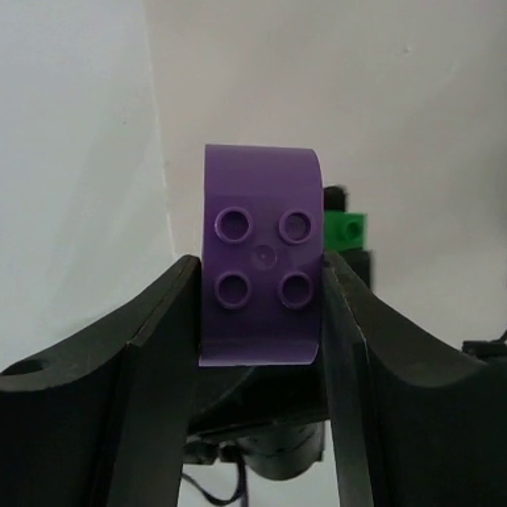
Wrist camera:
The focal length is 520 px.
real length of the purple lego at column 265, row 216?
2 inches
How much distance lies between the green brick at column 344, row 227 and the purple lego at column 265, row 216, point to point?
4 inches
What's the distance from my viewpoint to the purple lego at column 265, row 216?
5 inches
